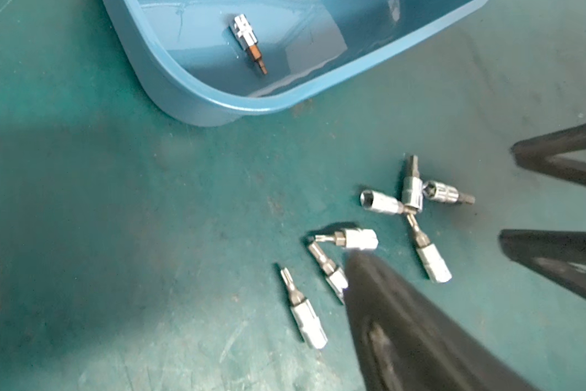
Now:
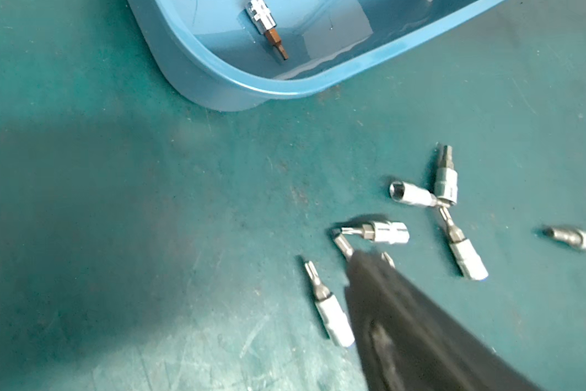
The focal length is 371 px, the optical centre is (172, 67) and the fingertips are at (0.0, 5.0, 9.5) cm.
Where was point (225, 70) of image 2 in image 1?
[202, 89]
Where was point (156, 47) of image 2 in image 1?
[138, 67]
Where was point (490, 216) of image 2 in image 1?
[454, 222]
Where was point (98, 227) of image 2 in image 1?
[83, 239]
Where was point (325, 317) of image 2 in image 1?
[300, 321]
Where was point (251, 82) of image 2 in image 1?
[226, 100]
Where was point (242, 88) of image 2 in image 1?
[218, 106]
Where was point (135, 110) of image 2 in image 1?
[119, 126]
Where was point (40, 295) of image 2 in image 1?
[27, 307]
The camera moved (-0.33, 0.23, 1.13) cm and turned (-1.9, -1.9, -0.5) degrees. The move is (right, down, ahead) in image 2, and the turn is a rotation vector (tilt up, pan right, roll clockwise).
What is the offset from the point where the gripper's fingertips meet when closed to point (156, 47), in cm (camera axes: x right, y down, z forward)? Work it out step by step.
Match in image 1: (138, 67)
Lens distortion: small
Without the rotation = (138, 67) rotated by (1.9, 1.9, 0.5) degrees = (150, 54)
Disparity in y = 54 - 47 = 7 px, too small to triangulate
Depth ≈ 18.5 cm
Right of the camera = (x - centre x) * depth / focal length = (156 - 172) * 18.5 / 371 = -0.8 cm
Down from the camera = (y - centre y) * depth / focal length = (47 - 67) * 18.5 / 371 = -1.0 cm
Offset = (right, down, depth) - fingertips = (-0.8, -1.0, 18.5) - (0.0, 5.0, 9.5) = (-0.8, -6.0, 9.0) cm
Would closing now pinch that exact spot? no
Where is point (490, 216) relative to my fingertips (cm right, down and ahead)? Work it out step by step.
Match in image 1: (454, 222)
Lens distortion: small
Without the rotation = (454, 222) rotated by (1.9, 1.9, 0.5) degrees = (469, 214)
Disparity in x = 469 - 490 = -21 px
Pixels from centre = 469 - 172 = 297 px
Depth = (focal length * move right - pixels from centre * move ahead) / disparity = (371 * (-0.33) - 297 * 1.13) / (-21) = (-122.43 - 335.61) / (-21) = -458.04 / (-21) = 21.8 cm
Right of the camera ≈ 18.8 cm
Down from the camera ≈ 8.2 cm
Offset = (right, down, depth) - fingertips = (18.8, 8.2, 21.8) - (0.0, 5.0, 9.5) = (18.8, 3.2, 12.3) cm
Would closing now pinch that exact spot? no
